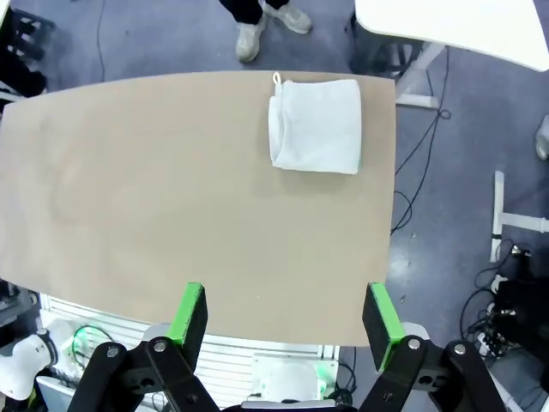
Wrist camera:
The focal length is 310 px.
Euclidean distance the spot at (407,384) to the spot at (175,98) (centimeters): 71.3
the spot at (63,225) distance from the spot at (450,232) (centimeters): 168.5
the spot at (99,325)–the spot at (90,148) distance (centimeters): 58.2
farther item, the spot at (99,325) vs the spot at (407,384): spot at (99,325)
estimated depth of the spot at (134,166) (centimeters): 67.6
additional distance the spot at (450,232) beyond the spot at (175,98) (centimeters): 81.2
the spot at (90,148) depth (centimeters): 68.6
distance camera to the spot at (63,225) (centimeters): 70.7
